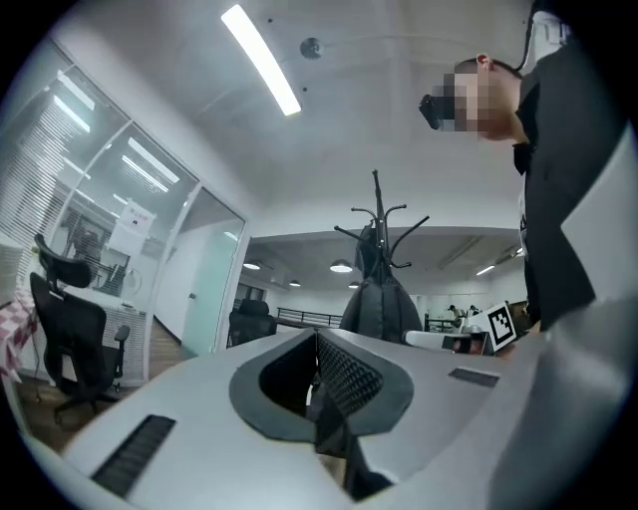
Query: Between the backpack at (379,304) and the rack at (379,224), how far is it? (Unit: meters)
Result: 0.371 meters.
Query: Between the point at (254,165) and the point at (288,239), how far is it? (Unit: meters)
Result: 1.489 meters.
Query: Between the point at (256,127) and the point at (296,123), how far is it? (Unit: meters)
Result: 0.615 meters.
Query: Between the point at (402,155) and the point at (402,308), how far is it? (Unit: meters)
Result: 2.781 meters.
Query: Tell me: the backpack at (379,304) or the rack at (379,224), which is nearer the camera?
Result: The backpack.
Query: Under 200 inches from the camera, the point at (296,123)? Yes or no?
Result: Yes.
